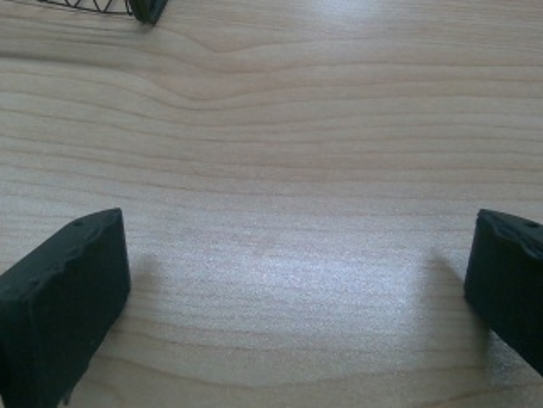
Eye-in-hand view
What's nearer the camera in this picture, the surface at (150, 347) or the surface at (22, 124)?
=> The surface at (150, 347)
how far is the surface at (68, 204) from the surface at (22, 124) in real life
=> 0.039m
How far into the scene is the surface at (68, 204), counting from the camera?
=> 0.112m
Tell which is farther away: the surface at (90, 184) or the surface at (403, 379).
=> The surface at (90, 184)
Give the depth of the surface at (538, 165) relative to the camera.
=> 0.120m
